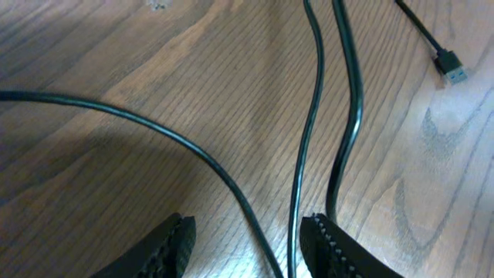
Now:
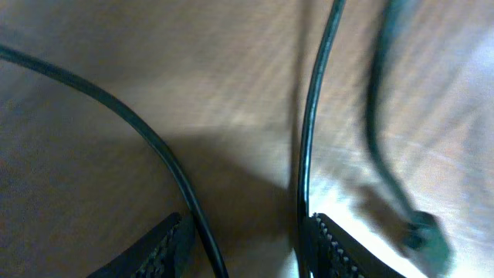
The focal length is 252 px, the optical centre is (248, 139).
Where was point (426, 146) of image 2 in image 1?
[373, 200]
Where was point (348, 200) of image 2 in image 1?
hidden
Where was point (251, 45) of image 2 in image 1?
[266, 139]
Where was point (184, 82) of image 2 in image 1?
[226, 162]
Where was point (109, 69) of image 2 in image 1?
[178, 154]
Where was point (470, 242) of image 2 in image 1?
[403, 262]
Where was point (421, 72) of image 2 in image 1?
[365, 154]
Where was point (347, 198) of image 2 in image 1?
hidden
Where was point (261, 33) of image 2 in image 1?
[272, 131]
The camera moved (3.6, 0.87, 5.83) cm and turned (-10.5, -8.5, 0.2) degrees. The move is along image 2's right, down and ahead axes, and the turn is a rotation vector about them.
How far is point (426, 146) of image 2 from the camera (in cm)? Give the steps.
In image 1: (373, 200)
Lens distortion: small
Without the rotation = (373, 200) rotated by (10.5, 8.5, -0.2) degrees = (419, 155)
Shift in y = 155 - 146 = 9 px, too small to triangulate
Depth: about 11.2 cm
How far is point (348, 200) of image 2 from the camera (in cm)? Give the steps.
In image 1: hidden, so can't triangulate
Depth: about 10.6 cm
